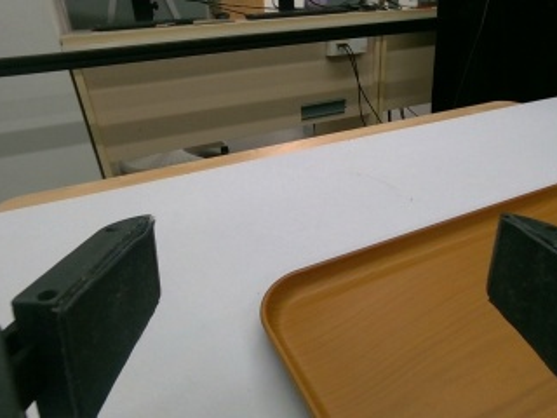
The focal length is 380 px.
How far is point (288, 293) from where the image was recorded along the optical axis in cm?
21.3

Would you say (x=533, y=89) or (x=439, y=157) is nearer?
(x=439, y=157)

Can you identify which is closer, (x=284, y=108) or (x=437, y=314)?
(x=437, y=314)

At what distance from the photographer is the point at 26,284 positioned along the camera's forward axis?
0.251 meters

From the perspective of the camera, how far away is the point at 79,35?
112.9 centimetres

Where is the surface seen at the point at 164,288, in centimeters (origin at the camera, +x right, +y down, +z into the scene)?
(-7.1, 5.0, 23.7)

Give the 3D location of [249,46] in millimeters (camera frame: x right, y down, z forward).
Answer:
(-82, -463, 1071)

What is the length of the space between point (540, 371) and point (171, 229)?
0.823 ft

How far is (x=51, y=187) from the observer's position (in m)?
1.245

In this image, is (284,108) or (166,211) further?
(284,108)

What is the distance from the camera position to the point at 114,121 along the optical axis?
1.276 m

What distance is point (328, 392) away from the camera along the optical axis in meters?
0.162

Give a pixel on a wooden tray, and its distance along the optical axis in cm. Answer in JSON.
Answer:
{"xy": [451, 331], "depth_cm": 18.6}

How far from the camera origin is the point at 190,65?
1284mm

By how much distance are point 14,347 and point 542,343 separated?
0.102 metres

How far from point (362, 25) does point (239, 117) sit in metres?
0.543

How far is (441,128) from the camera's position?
1.605 feet

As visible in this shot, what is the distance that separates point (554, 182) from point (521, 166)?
0.132 feet
